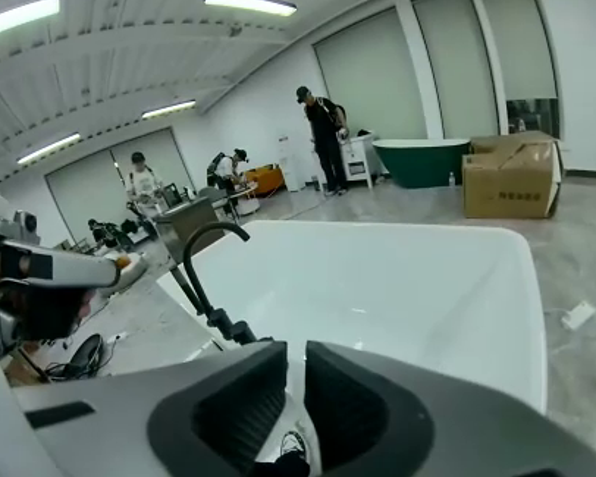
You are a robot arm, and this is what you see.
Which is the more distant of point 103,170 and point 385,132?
point 103,170

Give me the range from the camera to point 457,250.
0.7 meters

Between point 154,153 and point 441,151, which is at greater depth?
point 154,153

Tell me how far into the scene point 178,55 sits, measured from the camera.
2.5 meters

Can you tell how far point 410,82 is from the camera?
2.5 meters

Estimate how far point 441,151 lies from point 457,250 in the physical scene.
2.1 meters

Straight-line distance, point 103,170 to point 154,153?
1.4 meters

